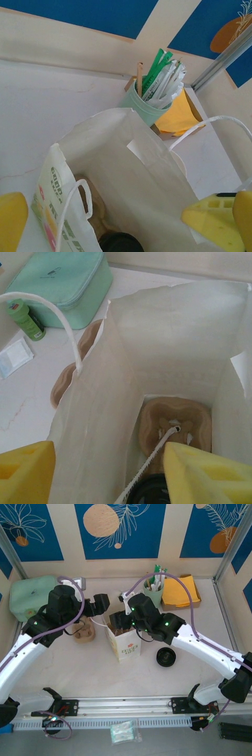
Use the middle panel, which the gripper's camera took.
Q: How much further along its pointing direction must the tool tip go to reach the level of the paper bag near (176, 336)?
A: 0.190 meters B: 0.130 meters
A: B
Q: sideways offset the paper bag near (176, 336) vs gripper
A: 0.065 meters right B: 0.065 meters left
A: A
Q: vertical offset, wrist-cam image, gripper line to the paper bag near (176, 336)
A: 0.018 meters up.
